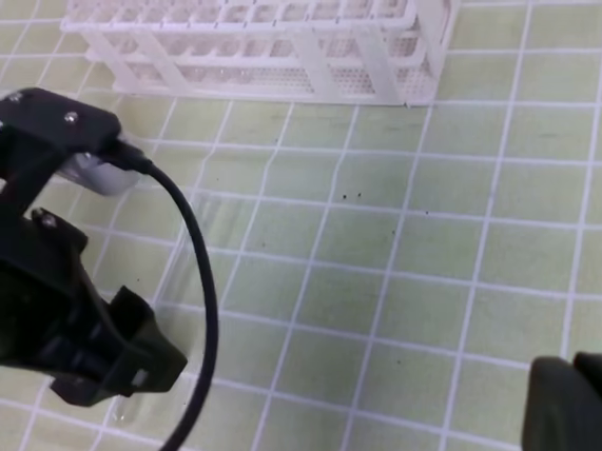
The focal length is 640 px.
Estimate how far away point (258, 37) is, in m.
0.386
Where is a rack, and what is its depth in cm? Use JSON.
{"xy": [263, 42], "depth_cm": 39.3}
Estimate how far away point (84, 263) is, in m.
0.424
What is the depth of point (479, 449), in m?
0.304
